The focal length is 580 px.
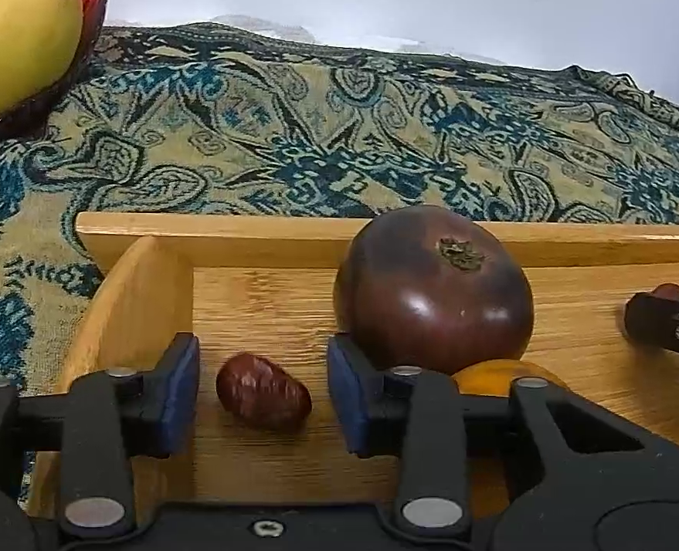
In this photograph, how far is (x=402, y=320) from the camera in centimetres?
16.3

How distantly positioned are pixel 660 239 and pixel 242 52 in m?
0.310

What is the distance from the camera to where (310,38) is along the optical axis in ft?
1.632

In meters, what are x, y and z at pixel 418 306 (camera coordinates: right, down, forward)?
(0.022, 0.009, 0.163)

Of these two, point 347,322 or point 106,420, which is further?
point 347,322

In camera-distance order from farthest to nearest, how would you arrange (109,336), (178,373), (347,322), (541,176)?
(541,176)
(347,322)
(109,336)
(178,373)

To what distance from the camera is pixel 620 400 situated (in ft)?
0.666

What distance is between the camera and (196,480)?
0.155m

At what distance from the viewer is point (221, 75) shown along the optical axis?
0.296 metres

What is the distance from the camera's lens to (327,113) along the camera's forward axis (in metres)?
0.316

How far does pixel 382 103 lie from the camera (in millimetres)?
332

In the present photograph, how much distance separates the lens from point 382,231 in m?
0.178

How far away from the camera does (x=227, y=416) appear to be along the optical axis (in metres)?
0.172

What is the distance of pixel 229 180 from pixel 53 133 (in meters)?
0.097

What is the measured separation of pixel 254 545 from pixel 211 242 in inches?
6.10

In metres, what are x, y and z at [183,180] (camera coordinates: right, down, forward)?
(-0.071, -0.043, 0.255)

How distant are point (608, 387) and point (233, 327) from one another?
145 millimetres

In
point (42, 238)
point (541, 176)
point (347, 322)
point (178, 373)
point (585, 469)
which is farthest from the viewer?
point (541, 176)

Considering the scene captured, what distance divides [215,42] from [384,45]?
18.4cm

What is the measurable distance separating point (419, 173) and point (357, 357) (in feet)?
0.637

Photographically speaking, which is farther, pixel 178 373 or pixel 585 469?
pixel 178 373

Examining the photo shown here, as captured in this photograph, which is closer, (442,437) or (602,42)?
(442,437)

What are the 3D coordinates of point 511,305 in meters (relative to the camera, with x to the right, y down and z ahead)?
(0.054, 0.010, 0.174)
